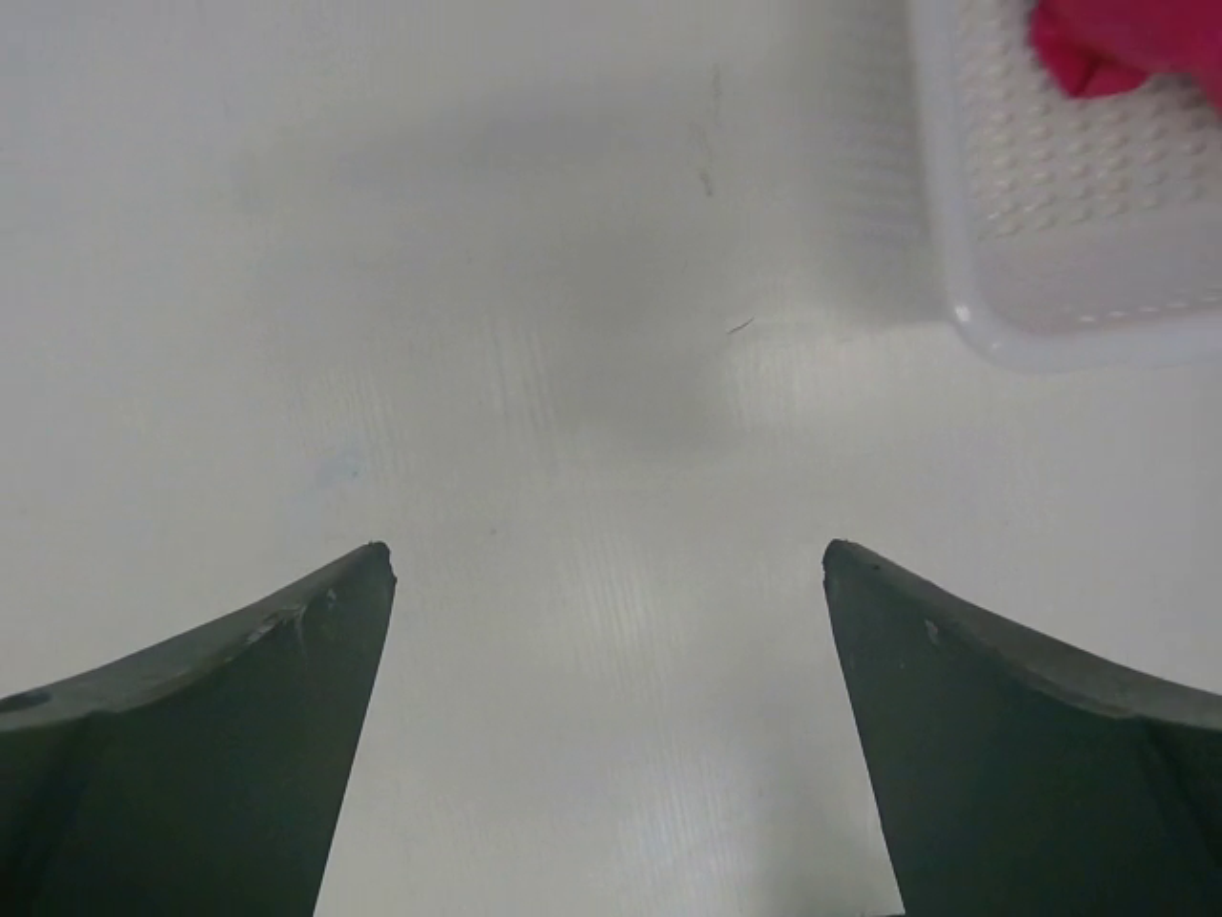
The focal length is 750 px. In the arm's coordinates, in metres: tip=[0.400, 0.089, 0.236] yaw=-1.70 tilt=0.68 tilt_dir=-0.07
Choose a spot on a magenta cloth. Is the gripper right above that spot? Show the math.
Magenta cloth: pixel (1100, 46)
Spot straight below the gripper: (633, 413)
Gap right in the picture ≈ 0.188 m
Gap up in the picture ≈ 0.153 m
Picture right, in the arm's axes = (cos(yaw), sin(yaw)) = (cos(-1.70), sin(-1.70)) = (-0.129, -0.992)
Picture up, in the arm's axes = (-sin(yaw), cos(yaw)) = (0.992, -0.129)
Move = gap right · picture right + gap up · picture up = 0.188 · (-0.129, -0.992) + 0.153 · (0.992, -0.129) = (0.128, -0.206) m
Target = tip + move = (0.400, 0.089) + (0.128, -0.206) = (0.528, -0.117) m
Length of the move = √(0.128² + (-0.206)²) = 0.243 m
Lined up (within 0.02 m)? 0.243 ≥ 0.02, so no
